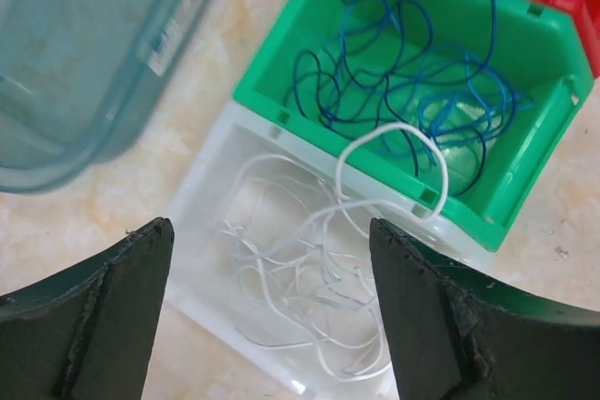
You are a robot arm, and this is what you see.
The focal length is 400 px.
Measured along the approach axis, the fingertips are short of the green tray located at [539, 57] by 4.6in.
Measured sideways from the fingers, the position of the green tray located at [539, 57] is 6.0in right.
